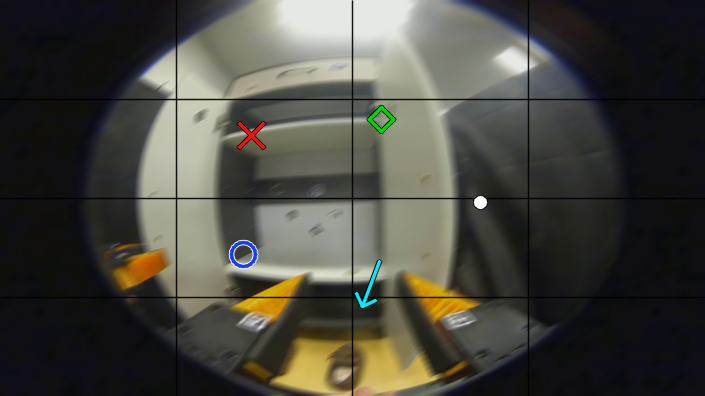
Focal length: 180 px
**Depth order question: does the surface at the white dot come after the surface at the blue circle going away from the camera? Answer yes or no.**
yes

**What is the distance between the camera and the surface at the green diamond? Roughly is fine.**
Approximately 362mm.

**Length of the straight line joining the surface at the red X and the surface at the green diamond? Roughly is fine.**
Straight line: 381mm.

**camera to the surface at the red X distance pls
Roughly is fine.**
It's about 429mm away.

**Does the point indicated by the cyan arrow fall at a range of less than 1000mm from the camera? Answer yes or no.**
yes

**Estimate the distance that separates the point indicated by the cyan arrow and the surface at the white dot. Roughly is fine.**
They're about 875mm apart.

